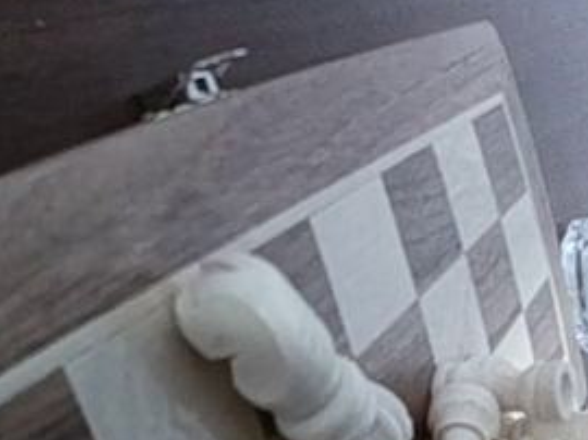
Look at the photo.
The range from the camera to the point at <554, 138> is 0.36 meters.
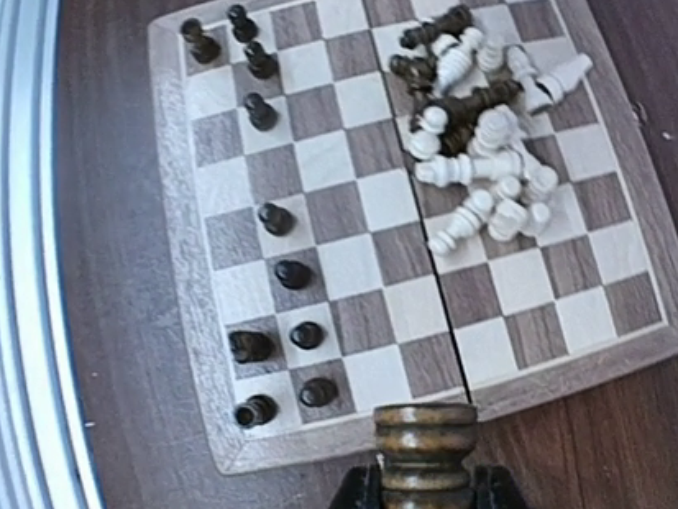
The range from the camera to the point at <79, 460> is 0.32 meters.
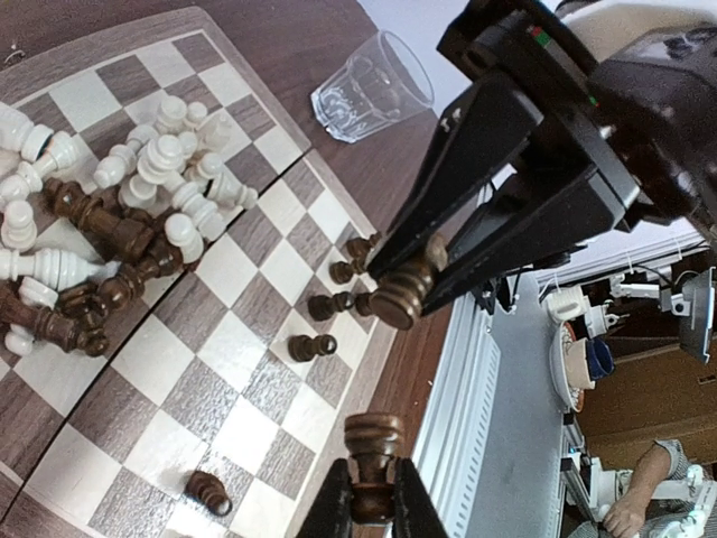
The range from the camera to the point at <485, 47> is 0.09 meters.
